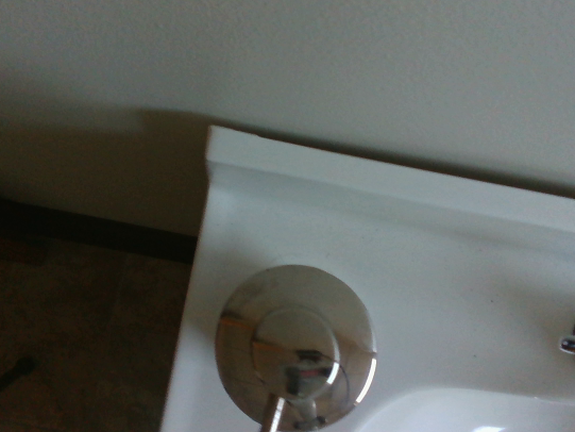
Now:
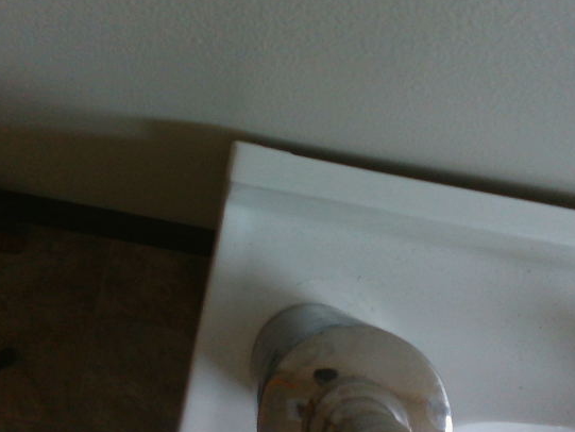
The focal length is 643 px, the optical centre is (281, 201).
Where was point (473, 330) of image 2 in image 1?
[432, 303]
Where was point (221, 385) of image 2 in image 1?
[203, 349]
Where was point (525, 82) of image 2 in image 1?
[421, 54]
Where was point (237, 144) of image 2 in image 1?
[212, 127]
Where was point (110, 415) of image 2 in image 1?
[123, 423]
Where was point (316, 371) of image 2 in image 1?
[261, 303]
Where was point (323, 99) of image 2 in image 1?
[273, 79]
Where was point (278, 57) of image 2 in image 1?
[227, 39]
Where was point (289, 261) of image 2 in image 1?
[265, 238]
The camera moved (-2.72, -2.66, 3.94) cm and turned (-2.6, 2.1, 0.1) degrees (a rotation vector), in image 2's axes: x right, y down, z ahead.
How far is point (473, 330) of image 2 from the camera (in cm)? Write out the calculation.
In image 1: (432, 303)
Lens distortion: small
Without the rotation = (432, 303) rotated by (2.6, -2.1, -0.1) degrees = (407, 272)
Shift in x = 407 - 473 = -66 px
Pixels from centre = 407 - 281 = 126 px
Depth = (focal length * move right - pixels from centre * move ahead) / shift = (643 * (-2.72) - 126 * 3.94) / (-66) = (-1748.96 - 496.44) / (-66) = -2245.4 / (-66) = 34.0 cm
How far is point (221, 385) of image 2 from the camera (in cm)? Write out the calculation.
In image 1: (203, 349)
Lens distortion: small
Without the rotation = (203, 349) rotated by (2.6, -2.1, -0.1) degrees = (180, 319)
Shift in y = 319 - 385 = -66 px
Pixels from centre = 319 - 201 = 118 px
Depth = (focal length * move down - pixels from centre * move ahead) / shift = (643 * (-2.66) - 118 * 3.94) / (-66) = (-1710.38 - 464.92) / (-66) = -2175.3 / (-66) = 33.0 cm
